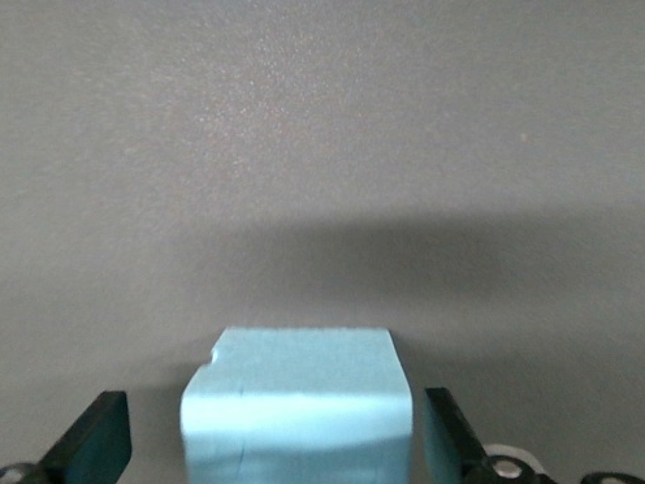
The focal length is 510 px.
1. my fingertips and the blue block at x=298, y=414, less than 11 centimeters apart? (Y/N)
Y
